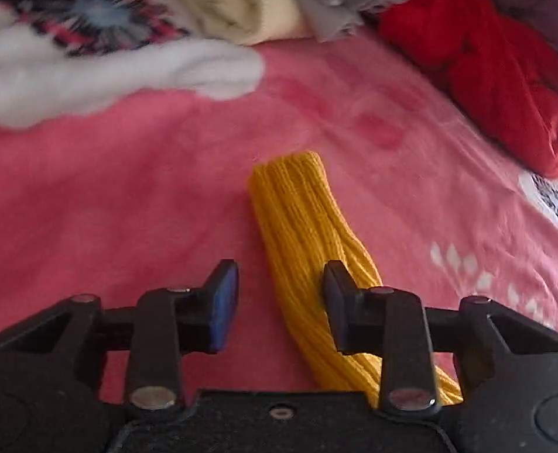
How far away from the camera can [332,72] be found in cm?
35.0

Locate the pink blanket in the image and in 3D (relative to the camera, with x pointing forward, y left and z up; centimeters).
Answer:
(47, 201), at (14.7, 8.6, 0.7)

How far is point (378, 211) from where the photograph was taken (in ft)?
0.863

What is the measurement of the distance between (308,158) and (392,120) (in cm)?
18.8

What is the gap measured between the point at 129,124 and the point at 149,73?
0.148 ft

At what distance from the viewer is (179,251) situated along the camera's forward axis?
0.555ft

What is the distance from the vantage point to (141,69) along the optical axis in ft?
0.711

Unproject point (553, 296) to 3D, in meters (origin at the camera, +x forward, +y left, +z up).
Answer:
(0.322, -0.236, -0.068)

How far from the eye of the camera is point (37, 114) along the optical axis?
165mm

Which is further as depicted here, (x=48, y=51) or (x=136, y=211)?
(x=48, y=51)

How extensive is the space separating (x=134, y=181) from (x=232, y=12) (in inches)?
6.79

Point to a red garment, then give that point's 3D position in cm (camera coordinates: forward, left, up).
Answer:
(486,67), at (46.8, -25.7, 18.9)

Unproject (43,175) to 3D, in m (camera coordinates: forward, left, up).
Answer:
(0.151, 0.092, 0.018)

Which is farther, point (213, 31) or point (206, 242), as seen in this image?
point (213, 31)

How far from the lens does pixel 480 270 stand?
0.284 m

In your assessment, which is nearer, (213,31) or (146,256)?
(146,256)

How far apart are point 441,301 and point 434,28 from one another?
0.367 metres

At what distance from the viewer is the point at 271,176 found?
19.0cm

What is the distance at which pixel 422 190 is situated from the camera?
30.7 cm
